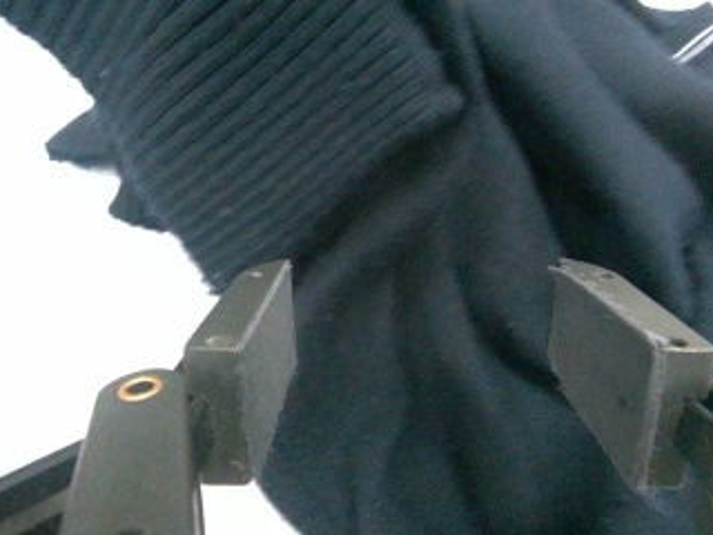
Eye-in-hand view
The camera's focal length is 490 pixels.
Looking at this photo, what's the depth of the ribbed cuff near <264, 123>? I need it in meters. 0.126 meters
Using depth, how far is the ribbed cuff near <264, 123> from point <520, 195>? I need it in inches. 3.2 inches
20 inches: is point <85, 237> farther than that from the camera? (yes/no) No
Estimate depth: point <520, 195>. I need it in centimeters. 15.2 centimeters
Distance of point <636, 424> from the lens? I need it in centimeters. 7.2 centimeters
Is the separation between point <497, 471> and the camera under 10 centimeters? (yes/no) No
